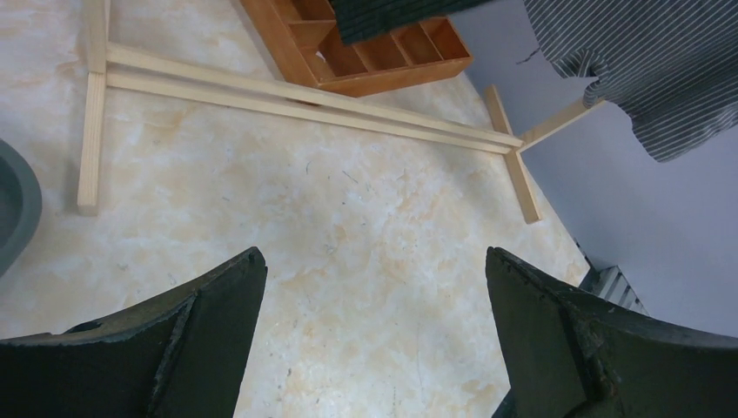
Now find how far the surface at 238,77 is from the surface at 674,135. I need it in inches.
18.6
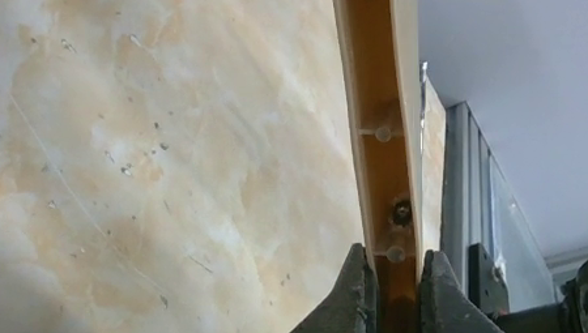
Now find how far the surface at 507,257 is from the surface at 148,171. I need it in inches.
18.2
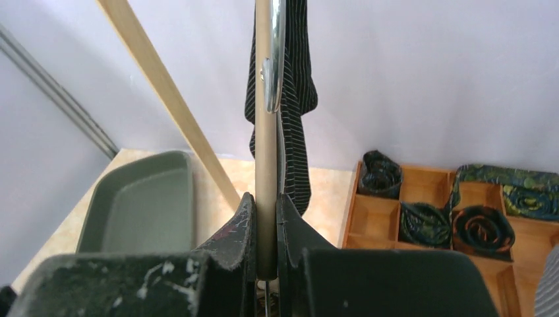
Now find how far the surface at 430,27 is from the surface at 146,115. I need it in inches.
26.0
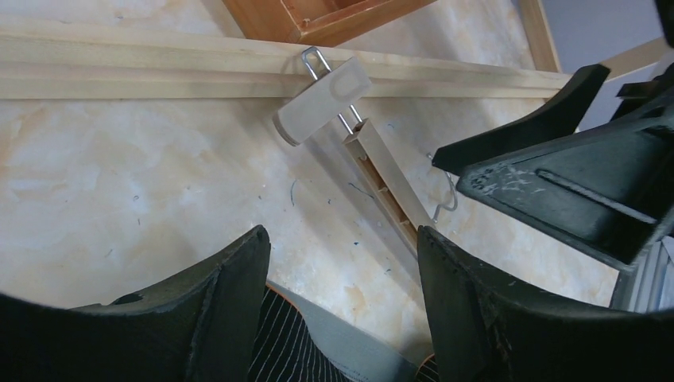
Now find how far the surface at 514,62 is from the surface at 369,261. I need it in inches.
13.0
